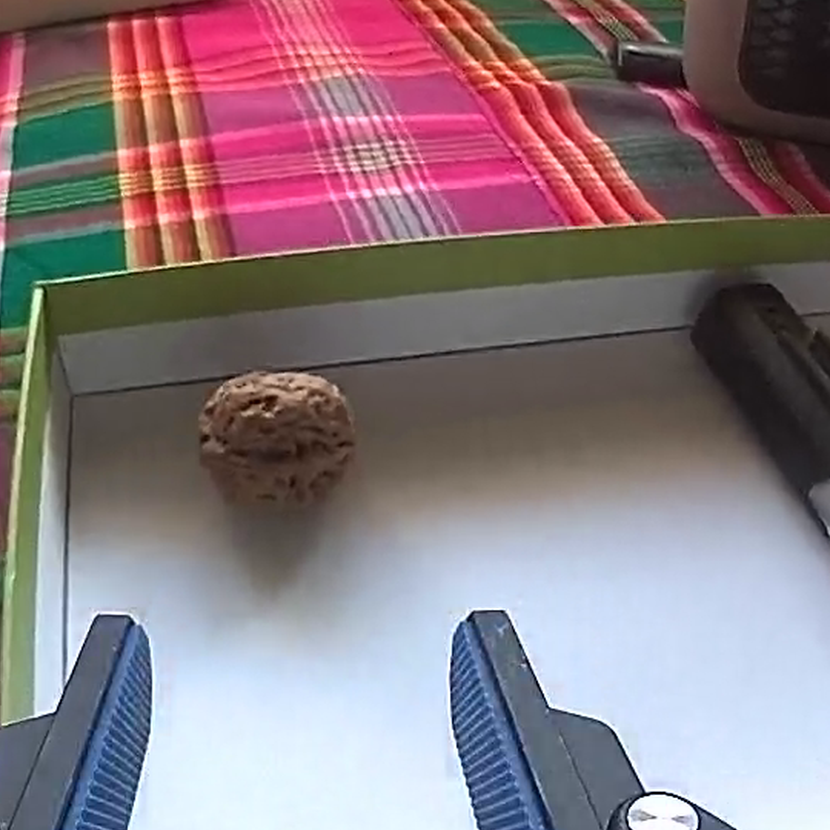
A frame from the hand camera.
**Is the brown walnut too wide to go between the gripper's fingers at their full opening of 7 cm?
(A) No (B) Yes**
A

**Which way sideways should the brown walnut move so that it sits halfway across the photo horizontally?
(A) left (B) right**
B

